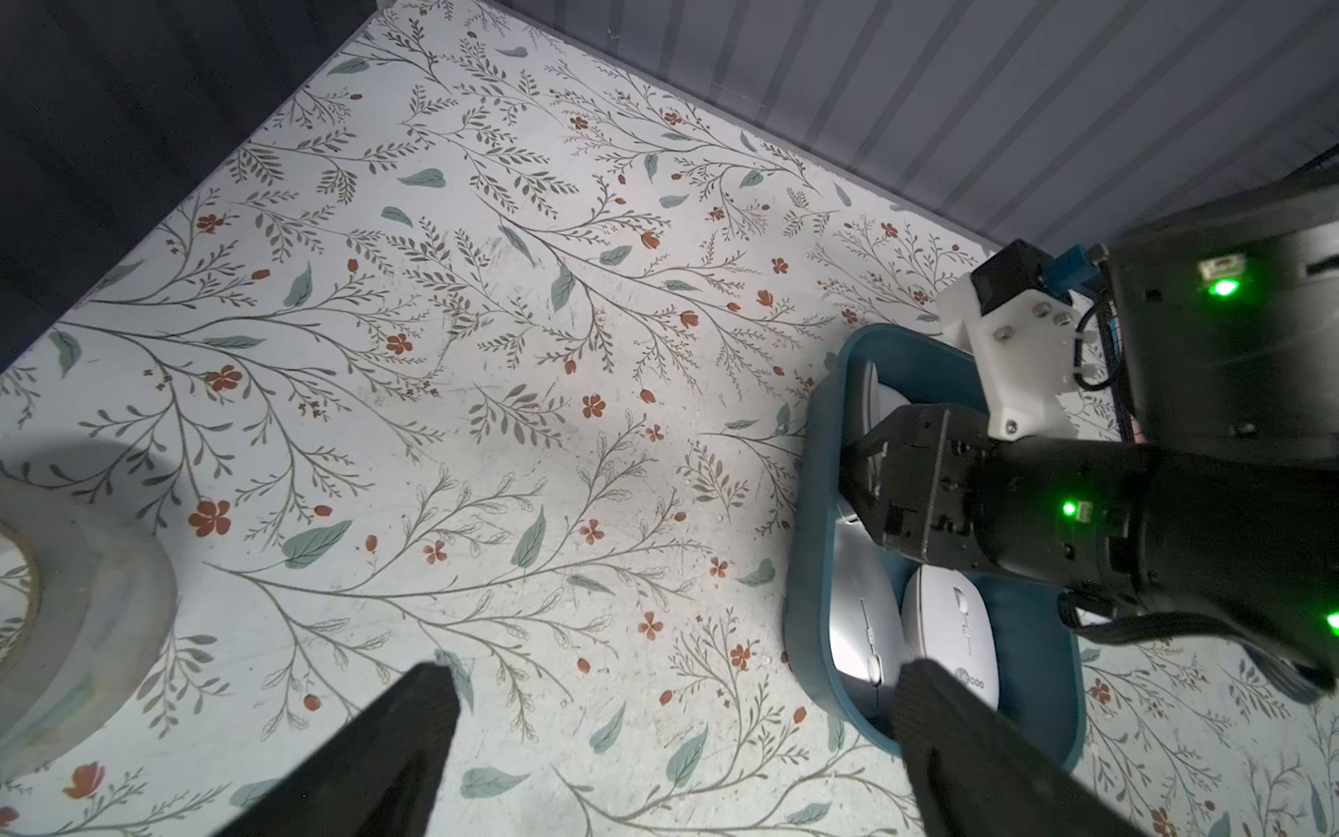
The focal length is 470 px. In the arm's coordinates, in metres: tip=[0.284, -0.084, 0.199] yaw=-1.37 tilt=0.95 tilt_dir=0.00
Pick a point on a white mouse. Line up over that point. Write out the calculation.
White mouse: pixel (946, 623)
Where the gripper would land: (580, 669)
Offset right in the picture ~ 0.223 m
Offset up in the picture ~ 0.022 m
Picture right, in the arm's axes = (cos(yaw), sin(yaw)) = (cos(-1.37), sin(-1.37)) = (0.199, -0.980)
Picture up, in the arm's axes = (-sin(yaw), cos(yaw)) = (0.980, 0.199)
Move = offset right * picture right + offset up * picture up = 0.223 * (0.199, -0.980) + 0.022 * (0.980, 0.199) = (0.066, -0.214) m
Target = tip + move = (0.284, -0.084) + (0.066, -0.214) = (0.350, -0.298) m
Distance to move = sqrt(0.066**2 + (-0.214)**2) = 0.224 m
Lined up before moving (within 0.02 m)? 0.224 >= 0.02, so no
